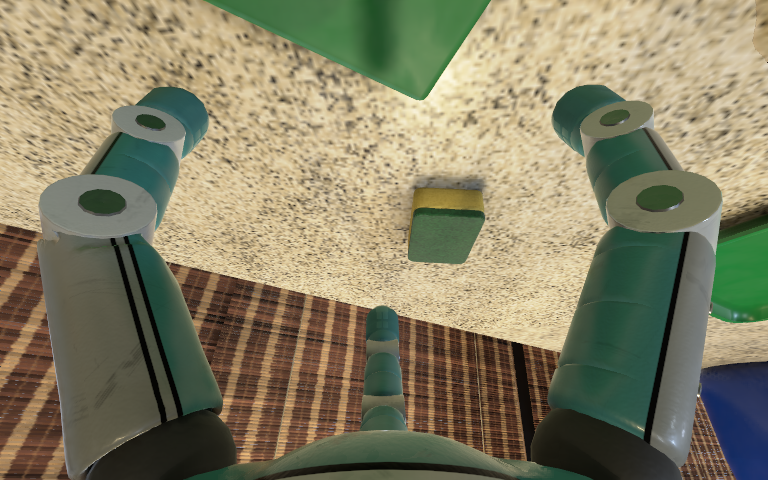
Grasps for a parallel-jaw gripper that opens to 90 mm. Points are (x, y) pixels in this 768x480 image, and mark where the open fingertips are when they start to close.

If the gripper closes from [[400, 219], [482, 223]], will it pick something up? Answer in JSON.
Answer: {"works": true}

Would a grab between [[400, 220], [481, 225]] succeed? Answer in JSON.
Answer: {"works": true}

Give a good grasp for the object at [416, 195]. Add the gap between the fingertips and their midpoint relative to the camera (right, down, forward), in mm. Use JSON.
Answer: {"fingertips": [[399, 218], [486, 217]], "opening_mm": 88, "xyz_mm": [60, -22, 331]}

